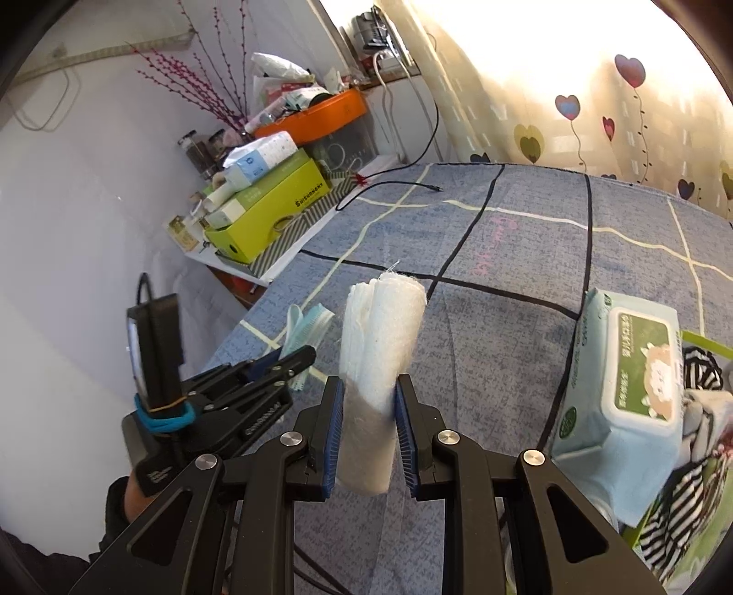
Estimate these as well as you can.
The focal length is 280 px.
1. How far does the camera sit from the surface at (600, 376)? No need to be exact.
13 cm
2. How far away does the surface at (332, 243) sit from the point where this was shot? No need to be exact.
46 cm
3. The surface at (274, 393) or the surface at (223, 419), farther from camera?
The surface at (274, 393)
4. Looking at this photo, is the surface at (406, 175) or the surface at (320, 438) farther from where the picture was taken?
The surface at (406, 175)
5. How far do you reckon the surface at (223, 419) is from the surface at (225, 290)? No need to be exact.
110 cm
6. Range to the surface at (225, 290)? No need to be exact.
110 cm
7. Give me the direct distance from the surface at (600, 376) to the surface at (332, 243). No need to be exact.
42 cm
